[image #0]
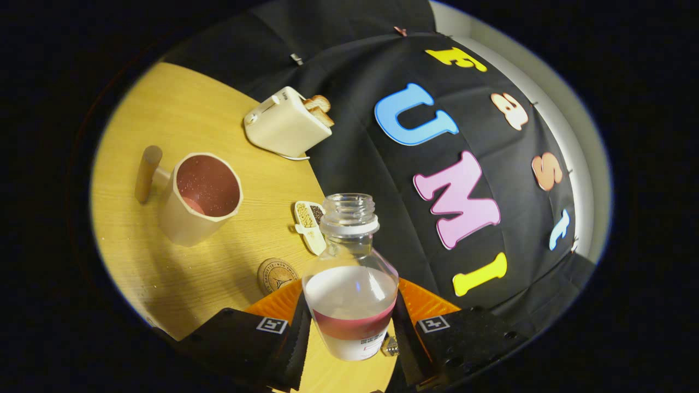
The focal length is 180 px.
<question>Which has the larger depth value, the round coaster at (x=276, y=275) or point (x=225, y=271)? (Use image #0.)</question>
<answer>the round coaster at (x=276, y=275)</answer>
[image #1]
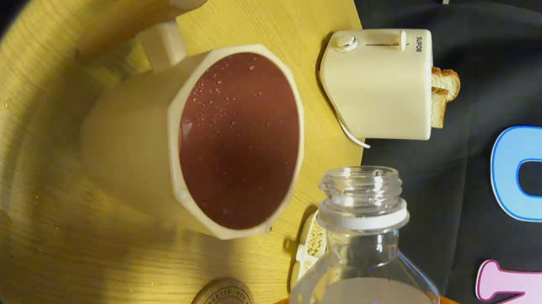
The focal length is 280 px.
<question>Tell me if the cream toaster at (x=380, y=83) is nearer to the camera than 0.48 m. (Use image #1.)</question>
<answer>yep</answer>
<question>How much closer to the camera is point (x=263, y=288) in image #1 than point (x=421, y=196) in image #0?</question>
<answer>0.372 m</answer>
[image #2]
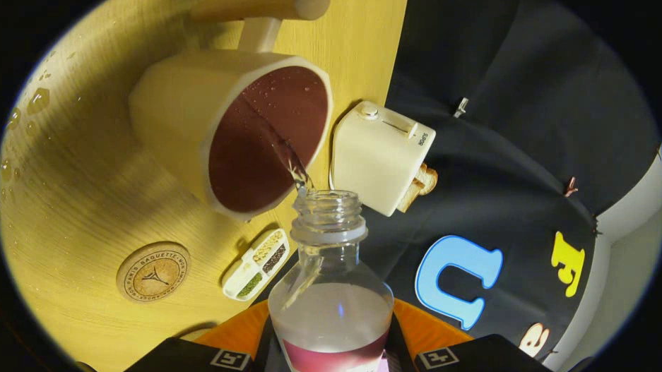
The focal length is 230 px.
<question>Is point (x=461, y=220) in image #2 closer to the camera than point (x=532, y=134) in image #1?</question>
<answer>nope</answer>
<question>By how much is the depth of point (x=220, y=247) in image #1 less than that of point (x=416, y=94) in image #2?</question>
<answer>0.732 m</answer>
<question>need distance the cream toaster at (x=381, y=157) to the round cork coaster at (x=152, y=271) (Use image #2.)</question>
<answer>0.348 m</answer>
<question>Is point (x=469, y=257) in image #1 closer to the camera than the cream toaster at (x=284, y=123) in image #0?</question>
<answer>nope</answer>
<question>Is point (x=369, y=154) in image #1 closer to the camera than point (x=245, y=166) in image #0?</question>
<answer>nope</answer>
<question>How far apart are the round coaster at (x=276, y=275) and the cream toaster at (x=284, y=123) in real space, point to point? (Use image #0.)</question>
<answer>0.351 m</answer>
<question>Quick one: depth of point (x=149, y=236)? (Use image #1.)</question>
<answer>0.171 m</answer>
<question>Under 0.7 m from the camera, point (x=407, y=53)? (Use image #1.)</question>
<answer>yep</answer>
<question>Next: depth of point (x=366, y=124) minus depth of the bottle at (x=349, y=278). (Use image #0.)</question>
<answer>0.583 m</answer>
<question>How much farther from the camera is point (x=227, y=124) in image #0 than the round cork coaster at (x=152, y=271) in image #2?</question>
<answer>0.178 m</answer>
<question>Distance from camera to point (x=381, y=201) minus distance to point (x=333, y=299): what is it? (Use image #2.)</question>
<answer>0.361 m</answer>
